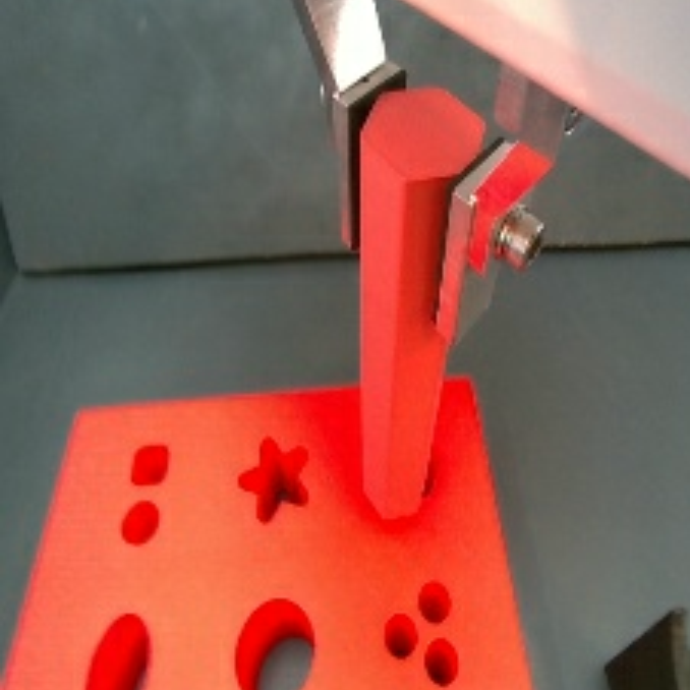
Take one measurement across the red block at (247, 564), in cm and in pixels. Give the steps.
Actual span ~ 22.6 cm
Endpoints: (38, 564), (505, 564)
Span in pixels = 505 - 38 = 467 px
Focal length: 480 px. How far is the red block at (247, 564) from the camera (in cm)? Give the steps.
Distance = focal length * actual span / span in pixels = 480 * 22.6 / 467 = 23.2 cm
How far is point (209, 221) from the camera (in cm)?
38.6
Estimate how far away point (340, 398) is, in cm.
27.7
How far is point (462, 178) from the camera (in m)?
0.115
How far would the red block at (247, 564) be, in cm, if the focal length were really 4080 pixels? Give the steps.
Distance = focal length * actual span / span in pixels = 4080 * 22.6 / 467 = 197.4 cm
